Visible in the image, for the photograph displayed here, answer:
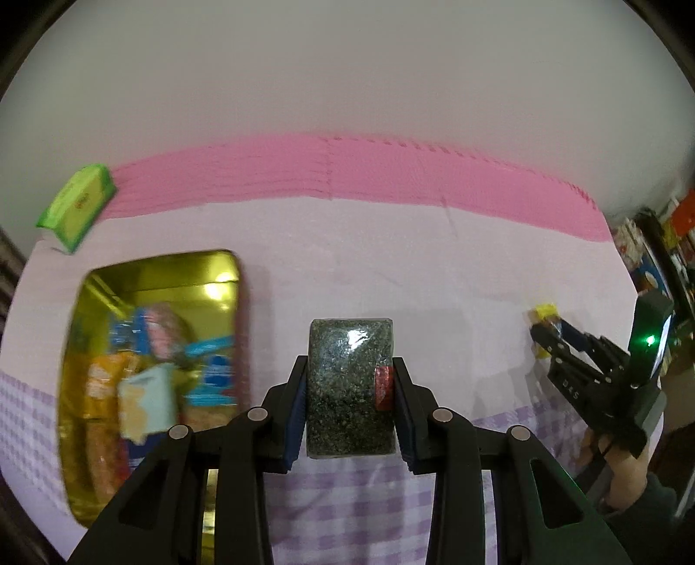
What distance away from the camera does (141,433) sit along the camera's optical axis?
127 millimetres

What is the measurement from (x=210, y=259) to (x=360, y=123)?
11.47 inches

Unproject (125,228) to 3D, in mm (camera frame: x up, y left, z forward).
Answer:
(84, 287, 250)

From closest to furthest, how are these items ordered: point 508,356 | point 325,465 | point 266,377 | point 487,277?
point 325,465 → point 266,377 → point 508,356 → point 487,277

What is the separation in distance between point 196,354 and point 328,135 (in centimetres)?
33.9

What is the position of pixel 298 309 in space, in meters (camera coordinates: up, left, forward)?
(-0.014, 0.042, 0.224)

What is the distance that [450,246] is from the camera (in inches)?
10.88

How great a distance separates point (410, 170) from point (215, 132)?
0.968ft

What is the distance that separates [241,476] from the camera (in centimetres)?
4.9

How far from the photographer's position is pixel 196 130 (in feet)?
1.000

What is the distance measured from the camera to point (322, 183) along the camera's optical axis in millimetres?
304

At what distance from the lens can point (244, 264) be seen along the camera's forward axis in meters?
0.240

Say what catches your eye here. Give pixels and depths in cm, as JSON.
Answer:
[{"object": "cloth-covered bench", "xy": [435, 270], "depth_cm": 25.9}]

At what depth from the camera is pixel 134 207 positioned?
0.877ft

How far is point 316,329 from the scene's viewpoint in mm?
109

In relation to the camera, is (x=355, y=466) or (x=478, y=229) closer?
(x=355, y=466)

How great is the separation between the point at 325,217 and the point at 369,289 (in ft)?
0.315

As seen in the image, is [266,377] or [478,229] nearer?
[266,377]
